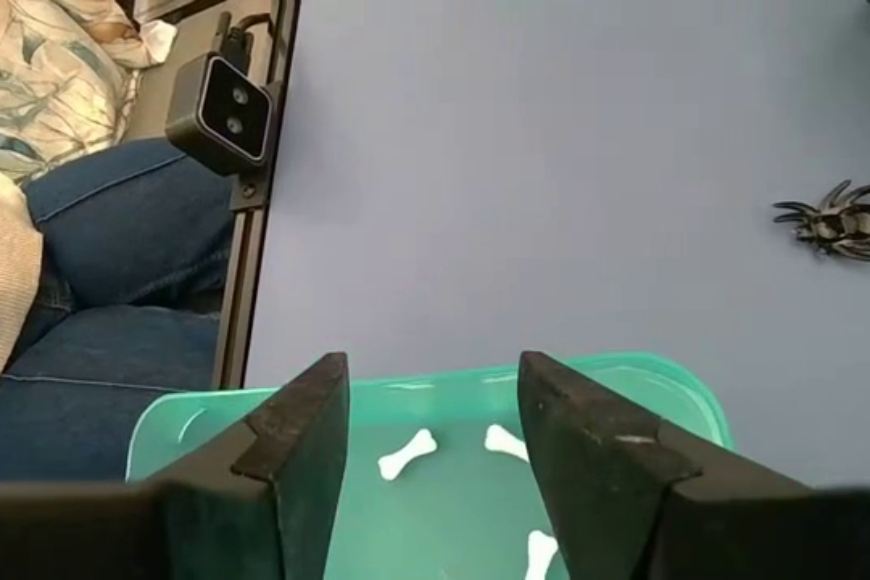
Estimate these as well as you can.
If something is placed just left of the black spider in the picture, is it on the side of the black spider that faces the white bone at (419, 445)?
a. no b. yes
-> b
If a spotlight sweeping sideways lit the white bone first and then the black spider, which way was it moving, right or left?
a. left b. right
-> b
